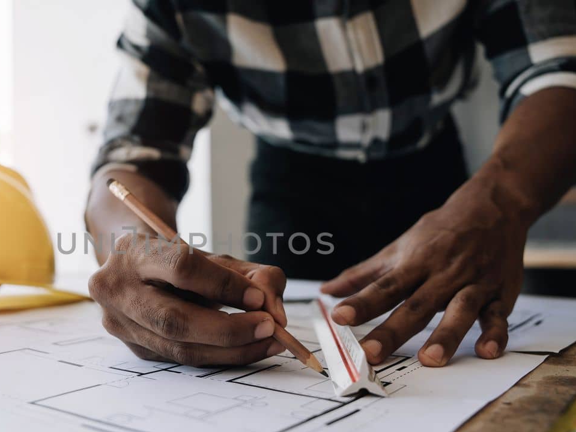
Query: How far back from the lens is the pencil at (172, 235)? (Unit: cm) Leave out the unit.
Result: 38.2
